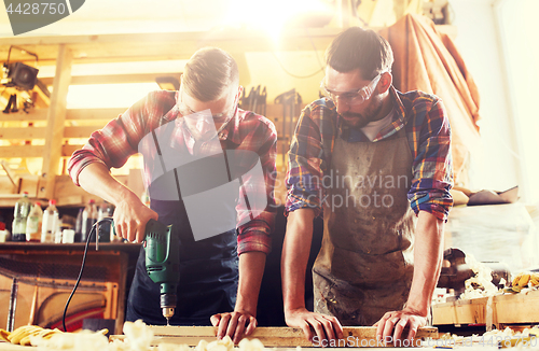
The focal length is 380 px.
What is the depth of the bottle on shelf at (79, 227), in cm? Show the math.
Endpoints: (79, 208), (77, 242)
Physical size ≈ 20.8 cm
Apparent size = √((79 − 77)² + (242 − 208)²) = 34 px
Distance from the camera = focal length × physical size ÷ apparent size = 380 × 20.8 ÷ 34 = 232.5 cm
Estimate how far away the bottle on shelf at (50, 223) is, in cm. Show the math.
Endpoints: (52, 199), (48, 243)
Physical size ≈ 26.1 cm
Apparent size = √((52 − 48)² + (243 − 199)²) = 44 px
Distance from the camera = focal length × physical size ÷ apparent size = 380 × 26.1 ÷ 44 = 225.4 cm
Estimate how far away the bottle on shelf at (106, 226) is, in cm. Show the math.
Endpoints: (106, 202), (102, 242)
Physical size ≈ 23.5 cm
Apparent size = √((106 − 102)² + (242 − 202)²) = 40 px
Distance from the camera = focal length × physical size ÷ apparent size = 380 × 23.5 ÷ 40 = 223.2 cm
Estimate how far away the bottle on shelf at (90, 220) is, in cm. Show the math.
Endpoints: (93, 199), (91, 240)
Physical size ≈ 24.9 cm
Apparent size = √((93 − 91)² + (240 − 199)²) = 41 px
Distance from the camera = focal length × physical size ÷ apparent size = 380 × 24.9 ÷ 41 = 230.8 cm
